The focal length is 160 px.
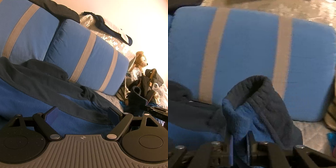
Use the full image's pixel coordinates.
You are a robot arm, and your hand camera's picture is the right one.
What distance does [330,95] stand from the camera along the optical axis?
48.8 cm

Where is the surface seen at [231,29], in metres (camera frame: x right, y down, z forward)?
(-0.060, -0.167, 0.485)

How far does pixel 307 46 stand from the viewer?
478 mm

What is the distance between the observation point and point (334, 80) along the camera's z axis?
48.3 cm

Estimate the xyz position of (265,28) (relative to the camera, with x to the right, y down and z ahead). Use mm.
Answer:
(44, -168, 484)

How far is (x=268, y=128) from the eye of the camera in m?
0.154

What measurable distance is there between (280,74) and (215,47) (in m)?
0.207

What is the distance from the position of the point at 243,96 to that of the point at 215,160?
95 mm

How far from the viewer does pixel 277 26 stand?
0.486 meters

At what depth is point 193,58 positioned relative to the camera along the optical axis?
1.607 feet

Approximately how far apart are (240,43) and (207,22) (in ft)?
0.431

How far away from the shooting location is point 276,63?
480 mm

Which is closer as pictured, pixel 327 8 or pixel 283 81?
pixel 283 81

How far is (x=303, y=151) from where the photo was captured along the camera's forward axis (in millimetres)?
80

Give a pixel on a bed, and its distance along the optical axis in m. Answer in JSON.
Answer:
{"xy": [312, 130], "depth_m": 0.471}

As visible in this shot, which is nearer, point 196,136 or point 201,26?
point 196,136

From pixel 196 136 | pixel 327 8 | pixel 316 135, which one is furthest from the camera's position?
pixel 327 8

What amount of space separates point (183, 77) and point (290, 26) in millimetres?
371

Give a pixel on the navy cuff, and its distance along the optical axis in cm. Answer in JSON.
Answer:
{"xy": [250, 87], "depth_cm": 18.2}
